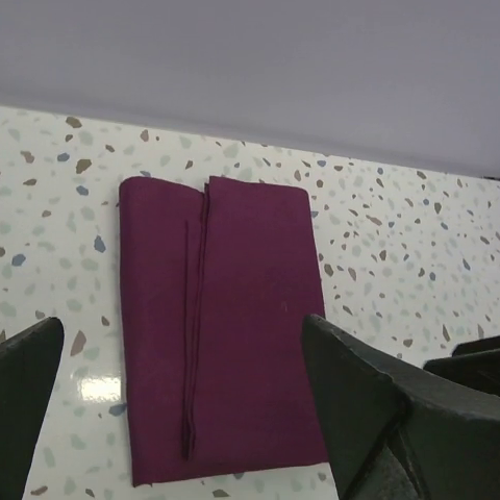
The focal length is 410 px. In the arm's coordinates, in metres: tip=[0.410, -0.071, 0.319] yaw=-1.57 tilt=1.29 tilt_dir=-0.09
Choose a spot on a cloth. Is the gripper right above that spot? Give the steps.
Cloth: at (220, 283)
Spot straight below the gripper: (98, 397)
Error right in the image ≈ 0.123 m
Error up in the image ≈ 0.128 m
Image right, in the arm's axes = (cos(yaw), sin(yaw)) = (cos(-1.57), sin(-1.57)) = (0.001, -1.000)
Image up, in the arm's axes = (-sin(yaw), cos(yaw)) = (1.000, 0.001)
Move = error right × image right + error up × image up = 0.123 × (0.001, -1.000) + 0.128 × (1.000, 0.001) = (0.128, -0.123) m
Goal = tip + move = (0.410, -0.071) + (0.128, -0.123) = (0.538, -0.194) m
Distance to move = √(0.128² + (-0.123)²) = 0.178 m
Lined up (within 0.02 m)? 0.178 ≥ 0.02, so no
